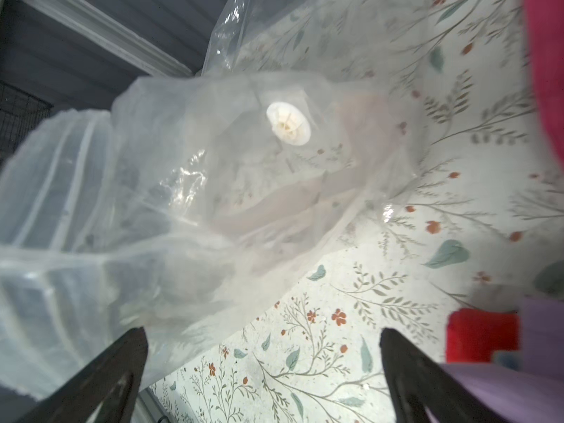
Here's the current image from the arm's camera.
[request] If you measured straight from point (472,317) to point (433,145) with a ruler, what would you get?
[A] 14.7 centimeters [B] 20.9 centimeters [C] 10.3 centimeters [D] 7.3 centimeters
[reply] A
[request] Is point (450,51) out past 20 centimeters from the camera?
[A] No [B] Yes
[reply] B
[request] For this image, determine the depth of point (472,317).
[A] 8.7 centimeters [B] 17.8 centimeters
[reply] B
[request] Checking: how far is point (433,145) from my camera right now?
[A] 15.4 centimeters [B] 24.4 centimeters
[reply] B
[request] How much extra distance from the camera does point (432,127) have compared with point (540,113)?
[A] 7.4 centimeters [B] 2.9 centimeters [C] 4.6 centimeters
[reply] C
